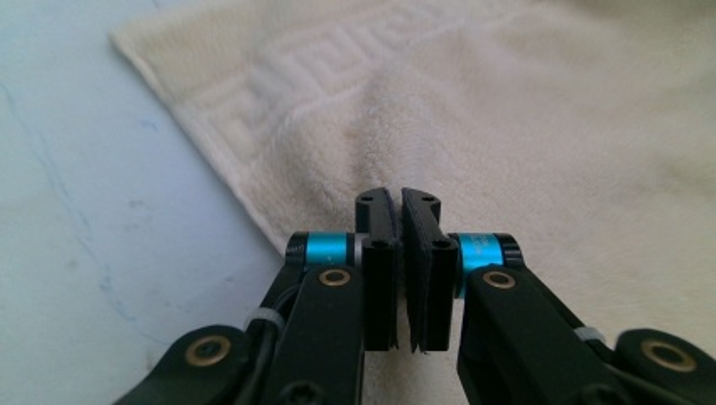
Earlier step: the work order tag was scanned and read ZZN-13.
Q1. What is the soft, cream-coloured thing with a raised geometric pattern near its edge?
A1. It is a towel.

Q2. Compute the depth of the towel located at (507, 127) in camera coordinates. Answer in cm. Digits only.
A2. 17.7

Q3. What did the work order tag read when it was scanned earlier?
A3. ZZN-13

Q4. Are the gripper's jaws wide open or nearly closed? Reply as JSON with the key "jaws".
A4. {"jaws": "nearly closed"}

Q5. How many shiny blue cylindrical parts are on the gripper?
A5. Two

